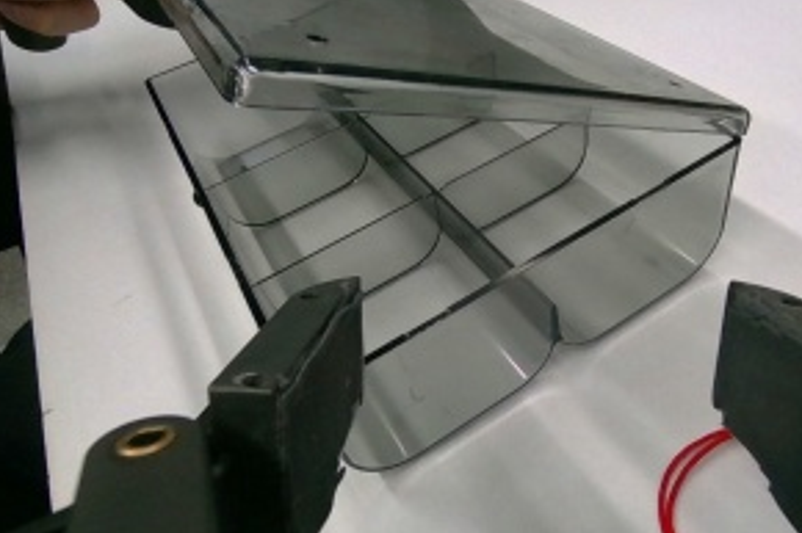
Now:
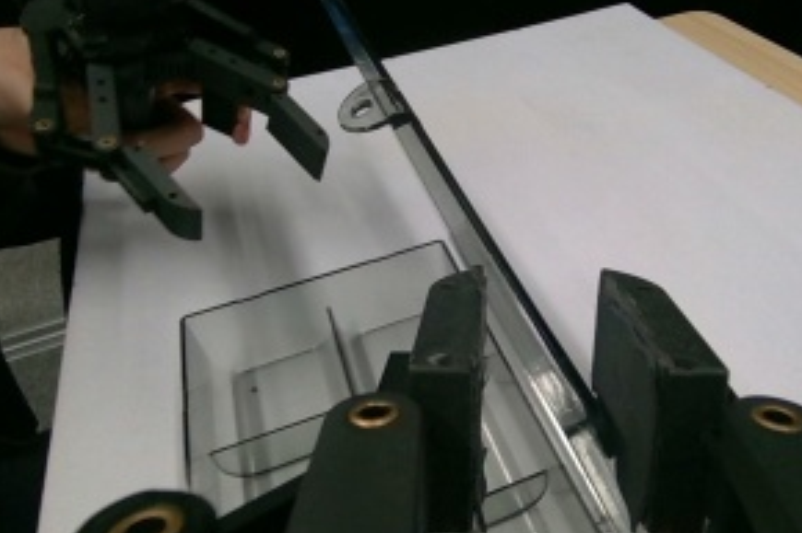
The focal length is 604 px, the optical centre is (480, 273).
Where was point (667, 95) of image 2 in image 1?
out of view
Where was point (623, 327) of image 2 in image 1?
on the gripper
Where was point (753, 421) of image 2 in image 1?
on the gripper
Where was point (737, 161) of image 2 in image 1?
out of view
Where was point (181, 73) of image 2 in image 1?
out of view
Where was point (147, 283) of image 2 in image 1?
[99, 127]
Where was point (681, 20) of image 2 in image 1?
out of view
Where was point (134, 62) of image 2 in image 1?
out of view
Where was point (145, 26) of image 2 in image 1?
out of view
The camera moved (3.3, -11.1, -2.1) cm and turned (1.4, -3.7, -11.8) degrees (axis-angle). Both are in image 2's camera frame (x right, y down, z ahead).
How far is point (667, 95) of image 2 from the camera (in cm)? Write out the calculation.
In image 1: out of view, so can't triangulate
Estimated depth ≈ 46.7 cm
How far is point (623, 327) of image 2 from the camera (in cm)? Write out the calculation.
In image 1: it moves with the camera, so can't triangulate
Estimated depth ≈ 8.5 cm
